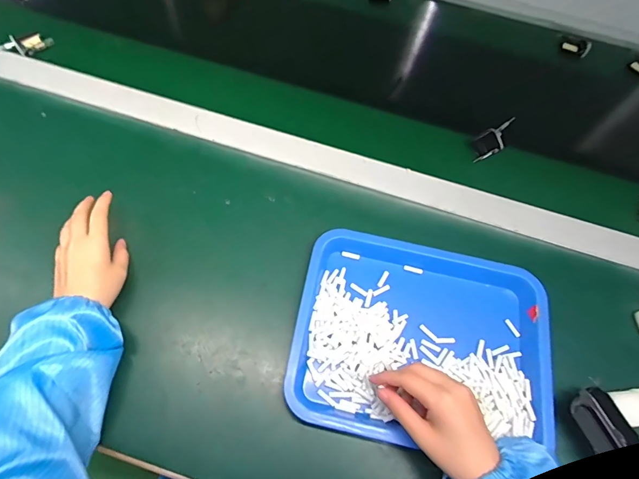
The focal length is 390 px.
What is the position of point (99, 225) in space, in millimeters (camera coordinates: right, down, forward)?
(-252, -16, 437)

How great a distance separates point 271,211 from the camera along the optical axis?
1.776 ft

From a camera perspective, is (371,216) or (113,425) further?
(371,216)

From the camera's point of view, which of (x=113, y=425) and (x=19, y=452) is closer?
(x=19, y=452)

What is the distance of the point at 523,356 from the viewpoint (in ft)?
1.577

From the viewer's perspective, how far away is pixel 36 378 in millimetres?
327

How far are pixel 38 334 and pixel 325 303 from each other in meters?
0.294

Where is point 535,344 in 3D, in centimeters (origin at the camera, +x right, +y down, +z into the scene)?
(25.3, 12.4, 48.0)

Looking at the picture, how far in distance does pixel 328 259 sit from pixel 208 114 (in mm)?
287

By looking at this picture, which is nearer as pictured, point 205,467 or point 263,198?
point 205,467

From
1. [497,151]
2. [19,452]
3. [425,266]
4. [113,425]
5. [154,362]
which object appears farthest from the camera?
[497,151]

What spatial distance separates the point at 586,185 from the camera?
2.019ft

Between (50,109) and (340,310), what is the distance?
0.481m

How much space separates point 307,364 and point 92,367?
0.222 meters

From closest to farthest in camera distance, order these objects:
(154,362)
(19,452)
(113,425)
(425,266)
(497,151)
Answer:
(19,452)
(113,425)
(154,362)
(425,266)
(497,151)

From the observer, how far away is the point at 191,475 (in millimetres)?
409

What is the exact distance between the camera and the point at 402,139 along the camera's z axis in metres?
0.642

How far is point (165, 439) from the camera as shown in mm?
417

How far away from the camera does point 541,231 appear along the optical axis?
580 mm

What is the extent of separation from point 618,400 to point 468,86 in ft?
2.034

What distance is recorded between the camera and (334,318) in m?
0.465

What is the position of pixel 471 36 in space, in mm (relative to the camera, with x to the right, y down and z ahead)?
(294, -397, 788)

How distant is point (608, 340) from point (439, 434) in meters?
0.300
